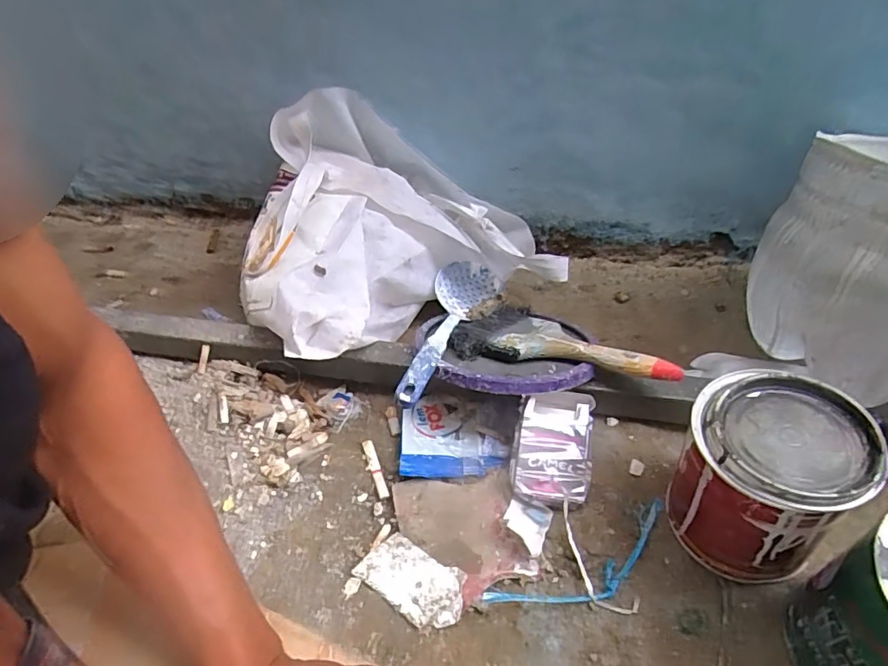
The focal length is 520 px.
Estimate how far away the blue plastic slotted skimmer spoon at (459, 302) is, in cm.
52.7
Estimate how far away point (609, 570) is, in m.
0.394
